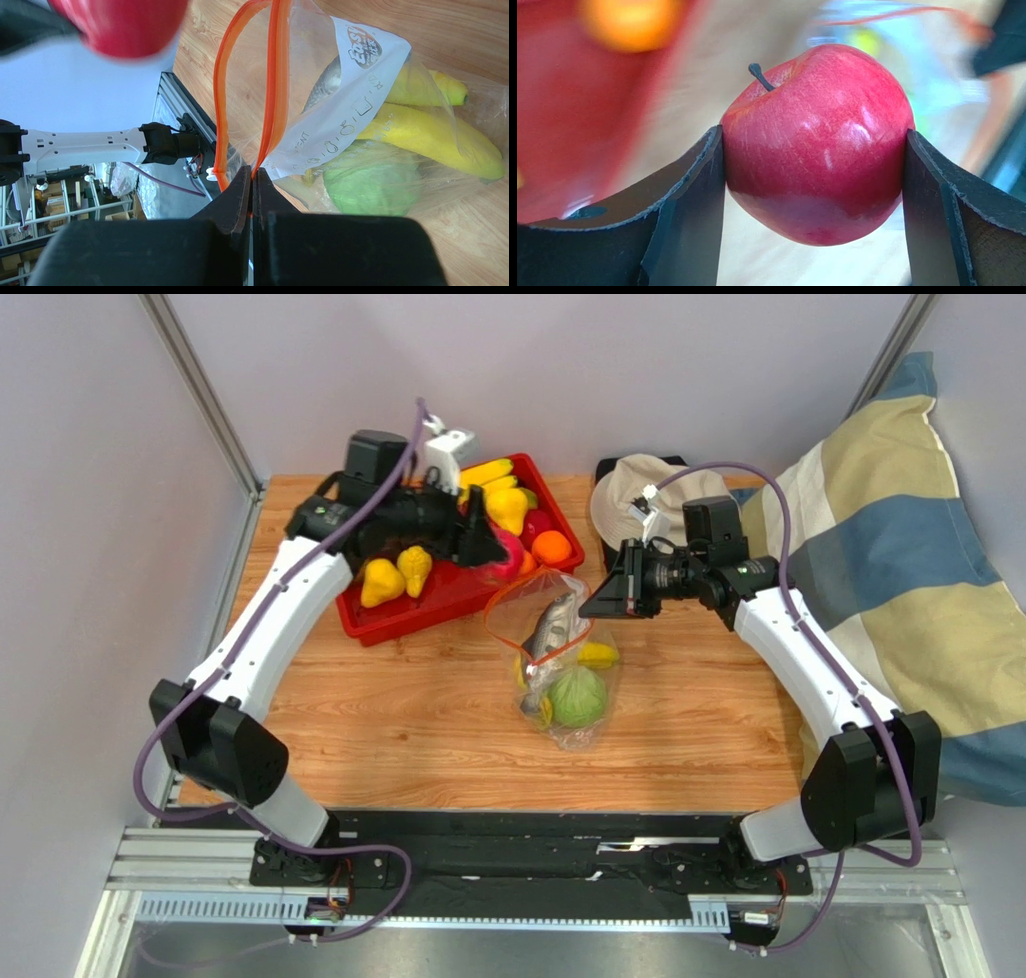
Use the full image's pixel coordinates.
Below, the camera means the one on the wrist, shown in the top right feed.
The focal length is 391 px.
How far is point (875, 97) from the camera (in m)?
0.13
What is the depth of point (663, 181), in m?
0.09
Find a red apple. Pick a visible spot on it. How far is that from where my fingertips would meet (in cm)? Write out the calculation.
Where the fingertips would meet: pixel (818, 140), depth ≈ 14.9 cm
Red apple: pixel (819, 140), depth ≈ 12.0 cm
Ahead = object depth - fingertip depth = 12.0 - 14.9 = -2.9 cm
Right of the fingertips ≈ 0.0 cm
Down from the fingertips ≈ -0.3 cm
Total distance = √(ahead² + right² + down²) = √((-2.9)² + 0.0² + (-0.3)²) = 2.9 cm
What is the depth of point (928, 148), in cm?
12.2
